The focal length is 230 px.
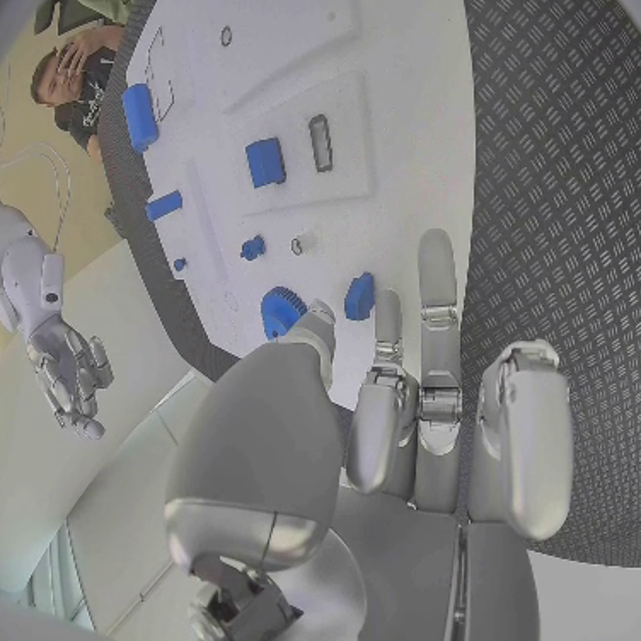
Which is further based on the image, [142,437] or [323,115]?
[142,437]

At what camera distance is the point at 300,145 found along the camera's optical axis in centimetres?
12.4

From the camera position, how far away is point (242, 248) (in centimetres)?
18.4

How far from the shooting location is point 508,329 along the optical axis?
10.6cm

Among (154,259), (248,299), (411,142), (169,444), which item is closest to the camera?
(411,142)

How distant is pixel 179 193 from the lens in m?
0.21

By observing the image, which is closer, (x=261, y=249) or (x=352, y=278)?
(x=352, y=278)

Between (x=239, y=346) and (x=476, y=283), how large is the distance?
285mm

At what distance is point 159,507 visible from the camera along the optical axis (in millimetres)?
899

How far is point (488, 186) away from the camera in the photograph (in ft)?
0.29

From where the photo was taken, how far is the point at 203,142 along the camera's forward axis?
0.17 meters

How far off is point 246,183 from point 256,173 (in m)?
0.04

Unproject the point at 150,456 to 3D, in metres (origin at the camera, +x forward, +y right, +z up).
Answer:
(1.142, -1.089, -0.641)

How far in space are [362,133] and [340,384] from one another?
0.17m

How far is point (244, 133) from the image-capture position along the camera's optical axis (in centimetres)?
14.3

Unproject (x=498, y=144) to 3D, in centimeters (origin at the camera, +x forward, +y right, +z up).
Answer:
(7.6, 7.8, 6.8)

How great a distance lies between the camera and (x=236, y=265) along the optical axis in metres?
0.23

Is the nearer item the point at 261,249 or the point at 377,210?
the point at 377,210

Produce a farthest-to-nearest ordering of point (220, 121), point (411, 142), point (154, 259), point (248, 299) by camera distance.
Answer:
1. point (154, 259)
2. point (248, 299)
3. point (220, 121)
4. point (411, 142)

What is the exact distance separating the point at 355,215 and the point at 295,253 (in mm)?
45

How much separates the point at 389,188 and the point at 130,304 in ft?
4.98

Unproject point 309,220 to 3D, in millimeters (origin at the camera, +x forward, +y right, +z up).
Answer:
(152, -8, 53)

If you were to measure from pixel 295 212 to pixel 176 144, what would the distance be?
169 millimetres
